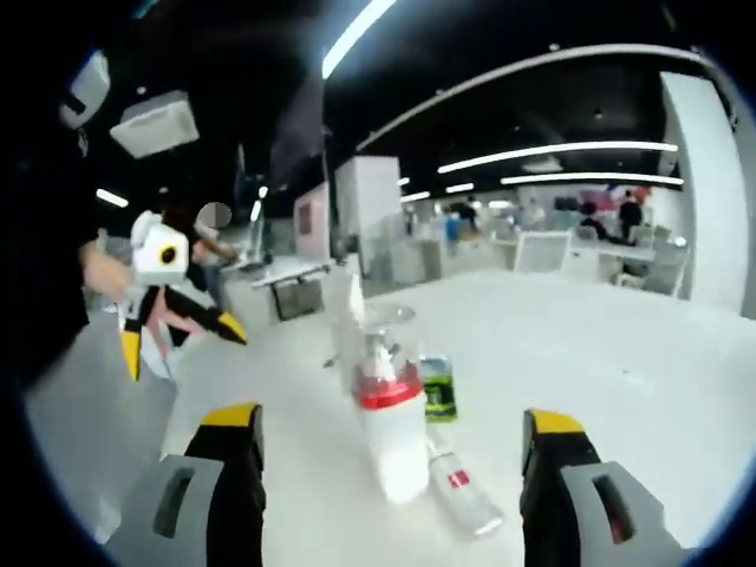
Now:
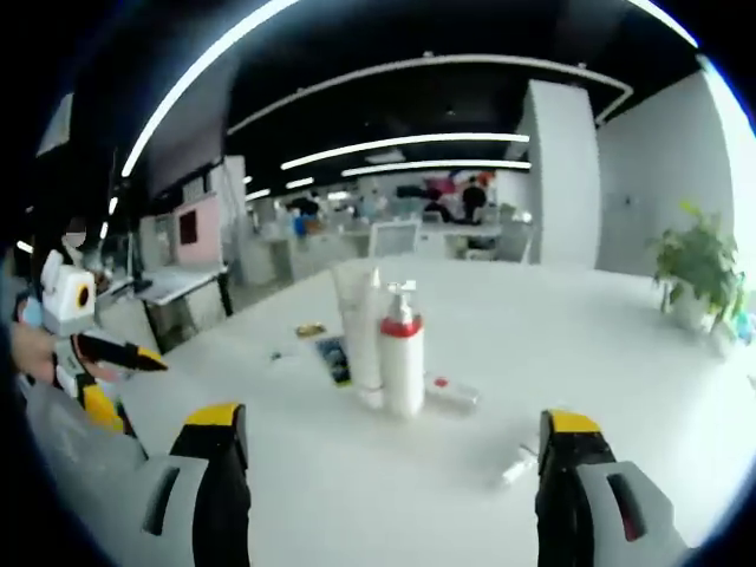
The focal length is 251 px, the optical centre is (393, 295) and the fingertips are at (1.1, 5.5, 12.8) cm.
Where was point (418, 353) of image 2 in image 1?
[411, 431]
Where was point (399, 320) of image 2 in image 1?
[372, 379]
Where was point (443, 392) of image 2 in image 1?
[453, 497]
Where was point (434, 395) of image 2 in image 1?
[442, 493]
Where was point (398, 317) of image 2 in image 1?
[373, 373]
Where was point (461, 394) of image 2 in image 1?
[475, 511]
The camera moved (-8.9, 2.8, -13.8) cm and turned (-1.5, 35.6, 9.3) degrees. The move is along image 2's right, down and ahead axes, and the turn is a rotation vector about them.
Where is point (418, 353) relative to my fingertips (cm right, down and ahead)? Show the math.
Match in image 1: (411, 431)
Lens distortion: noticeable, but triangulation still works here
Without the rotation = (411, 431) rotated by (1.5, -35.6, -9.3) degrees = (268, 449)
Disparity in x = 268 - 418 = -150 px
Pixels from centre = 268 - 393 = -125 px
Depth = (focal length * move right - pixels from centre * move ahead) / disparity = (251 * (-8.9) - (-125) * (-13.8)) / (-150) = (-2233.9 - 1725) / (-150) = -3958.9 / (-150) = 26.4 cm
Right of the camera = (x - centre x) * depth / focal length = (418 - 393) * 26.4 / 251 = 2.6 cm
Down from the camera = (y - centre y) * depth / focal length = (353 - 295) * 26.4 / 251 = 6.1 cm
Offset = (right, down, depth) - fingertips = (2.6, 6.1, 26.4) - (1.1, 5.5, 12.8) = (1.5, 0.6, 13.6) cm
Between the fingers? no
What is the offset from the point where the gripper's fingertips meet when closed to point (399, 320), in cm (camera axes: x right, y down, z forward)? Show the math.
Match in image 1: (372, 379)
Lens distortion: small
Without the rotation = (372, 379) rotated by (1.5, -35.6, -9.3) degrees = (202, 412)
Disparity in x = 202 - 399 = -197 px
Pixels from centre = 202 - 393 = -191 px
Depth = (focal length * move right - pixels from centre * move ahead) / disparity = (251 * (-8.9) - (-191) * (-13.8)) / (-197) = (-2233.9 - 2635.8) / (-197) = -4869.7 / (-197) = 24.7 cm
Right of the camera = (x - centre x) * depth / focal length = (399 - 393) * 24.7 / 251 = 0.6 cm
Down from the camera = (y - centre y) * depth / focal length = (320 - 295) * 24.7 / 251 = 2.5 cm
Offset = (right, down, depth) - fingertips = (0.6, 2.5, 24.7) - (1.1, 5.5, 12.8) = (-0.5, -3.0, 11.9) cm
Between the fingers? no
